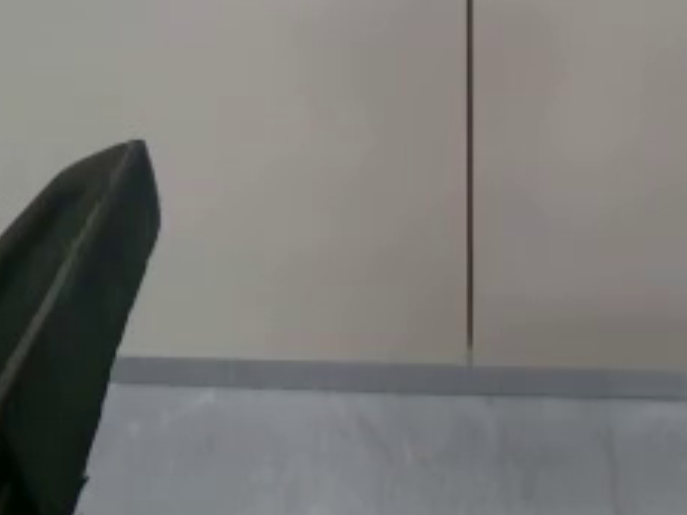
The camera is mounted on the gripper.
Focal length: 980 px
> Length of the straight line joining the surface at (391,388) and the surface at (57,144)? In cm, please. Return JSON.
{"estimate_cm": 37.9}
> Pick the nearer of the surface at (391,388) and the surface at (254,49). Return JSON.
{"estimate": "surface at (254,49)"}
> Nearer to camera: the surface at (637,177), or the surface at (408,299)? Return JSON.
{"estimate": "surface at (637,177)"}
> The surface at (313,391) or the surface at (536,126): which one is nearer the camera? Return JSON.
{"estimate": "surface at (536,126)"}
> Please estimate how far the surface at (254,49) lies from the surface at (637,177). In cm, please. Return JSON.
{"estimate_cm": 23.8}
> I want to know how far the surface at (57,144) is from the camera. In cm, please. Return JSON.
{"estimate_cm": 61.3}
